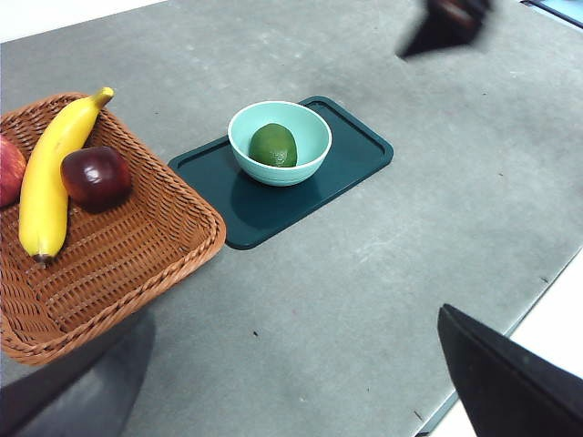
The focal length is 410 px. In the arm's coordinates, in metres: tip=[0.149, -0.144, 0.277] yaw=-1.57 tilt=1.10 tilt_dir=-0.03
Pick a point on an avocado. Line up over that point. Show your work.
Avocado: at (274, 146)
Going straight down, the gripper lands: below the picture
Offset right in the picture: about -0.019 m
Offset up in the picture: about 0.328 m
Picture right, in the arm's axes = (cos(yaw), sin(yaw)) = (cos(-1.57), sin(-1.57)) = (0.001, -1.000)
Picture up, in the arm's axes = (-sin(yaw), cos(yaw)) = (1.000, 0.001)
Move = offset right * picture right + offset up * picture up = -0.019 * (0.001, -1.000) + 0.328 * (1.000, 0.001) = (0.328, 0.019) m
Target = tip + move = (0.149, -0.144) + (0.328, 0.019) = (0.477, -0.125) m
Distance to move = sqrt(0.328^2 + 0.019^2) = 0.329 m
Lined up before the move (within 0.02 m)? 0.329 >= 0.02, so no
